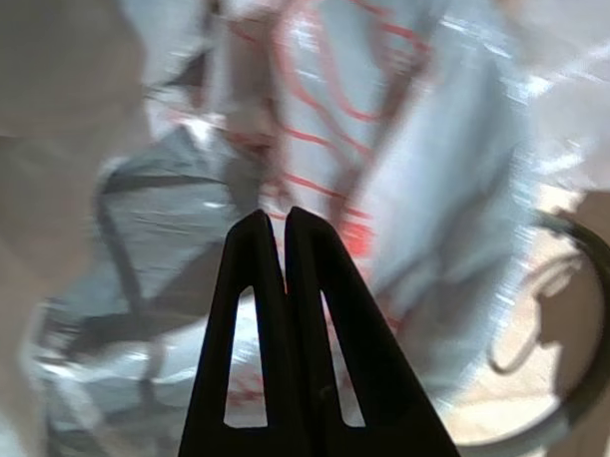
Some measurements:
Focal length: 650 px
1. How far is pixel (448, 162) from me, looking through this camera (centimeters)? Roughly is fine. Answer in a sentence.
The distance from the camera to pixel (448, 162) is 25 cm.
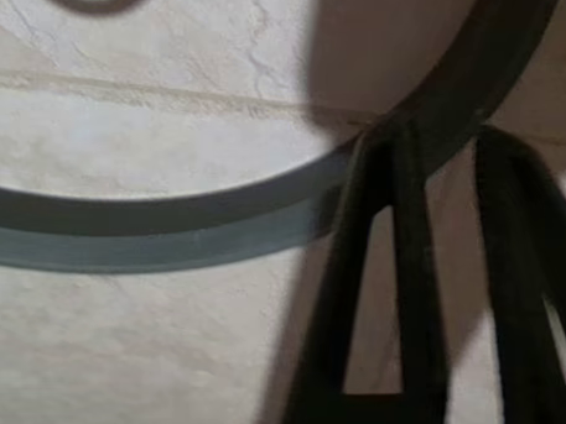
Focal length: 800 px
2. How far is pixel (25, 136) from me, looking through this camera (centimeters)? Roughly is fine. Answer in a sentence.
The distance from the camera to pixel (25, 136) is 24 cm.
